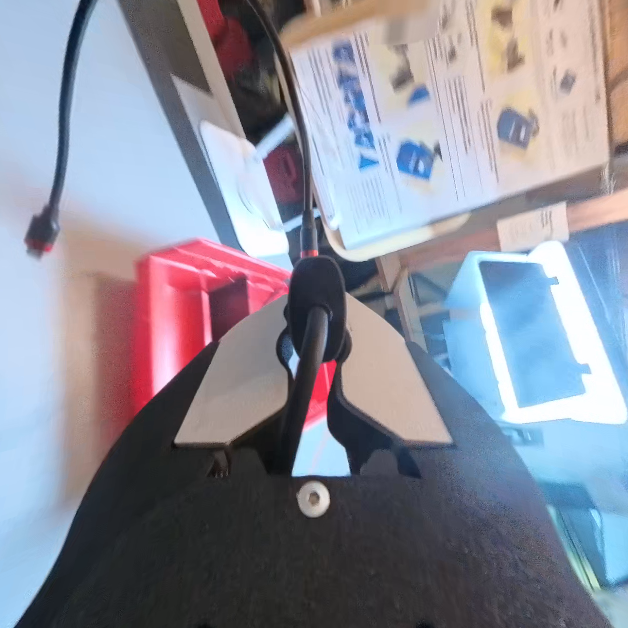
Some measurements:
| nearer of the surface at [623, 319] and the small black hub at [316, 285] | The small black hub at [316, 285] |
| depth of the surface at [373, 120] | 39 cm |
| the surface at [622, 324] or the surface at [493, 266] farther away | The surface at [622, 324] |
| the surface at [484, 389] distance to camera | 52 cm |
